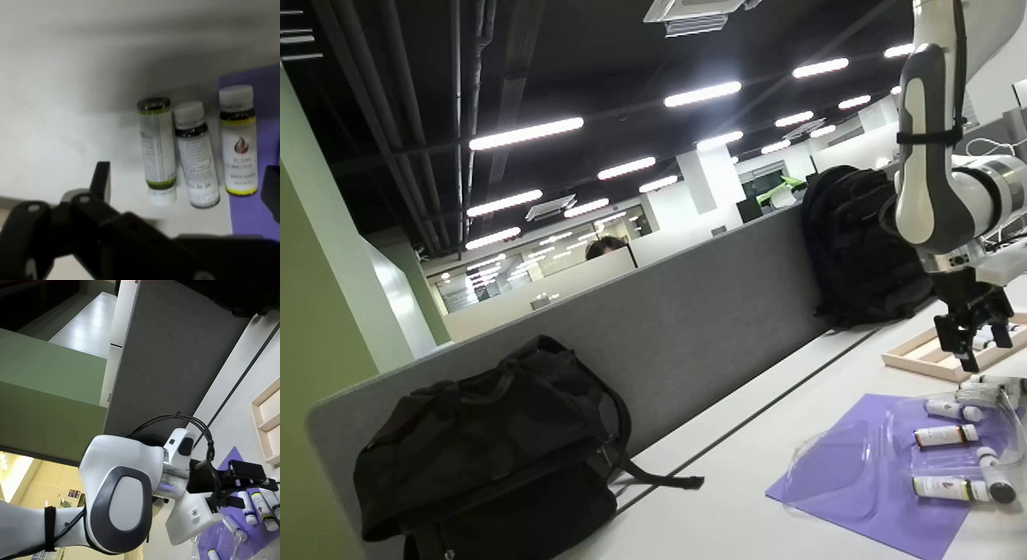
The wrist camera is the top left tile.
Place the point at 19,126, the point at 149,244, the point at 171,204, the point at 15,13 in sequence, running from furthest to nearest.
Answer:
1. the point at 171,204
2. the point at 19,126
3. the point at 15,13
4. the point at 149,244

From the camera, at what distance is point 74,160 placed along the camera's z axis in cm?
22.5

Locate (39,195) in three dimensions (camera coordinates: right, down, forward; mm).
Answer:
(-83, 46, 234)

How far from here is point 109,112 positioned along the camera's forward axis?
21.4cm

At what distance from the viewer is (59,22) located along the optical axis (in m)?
0.194

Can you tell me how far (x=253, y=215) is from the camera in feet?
0.799

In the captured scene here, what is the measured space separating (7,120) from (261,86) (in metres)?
0.190

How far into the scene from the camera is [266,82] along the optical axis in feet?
0.688

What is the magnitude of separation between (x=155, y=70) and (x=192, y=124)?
0.047 m

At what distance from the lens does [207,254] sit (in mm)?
88

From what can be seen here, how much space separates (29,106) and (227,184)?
0.158 metres

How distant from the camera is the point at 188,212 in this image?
24.3 centimetres

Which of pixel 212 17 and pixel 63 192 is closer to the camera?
pixel 212 17

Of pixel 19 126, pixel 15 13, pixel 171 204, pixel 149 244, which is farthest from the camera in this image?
pixel 171 204

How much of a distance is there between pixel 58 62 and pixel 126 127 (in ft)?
0.220

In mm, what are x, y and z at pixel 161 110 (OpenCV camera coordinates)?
(14, -20, 193)

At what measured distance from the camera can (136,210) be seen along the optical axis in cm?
24.1

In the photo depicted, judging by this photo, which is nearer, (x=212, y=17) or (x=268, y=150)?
(x=212, y=17)

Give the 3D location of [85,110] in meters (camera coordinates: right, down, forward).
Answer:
(-0.041, -0.022, 0.213)

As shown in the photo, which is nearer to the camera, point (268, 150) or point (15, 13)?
point (15, 13)

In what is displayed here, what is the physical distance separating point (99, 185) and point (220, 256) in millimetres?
60

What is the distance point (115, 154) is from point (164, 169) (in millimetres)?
43

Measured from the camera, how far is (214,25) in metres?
0.197
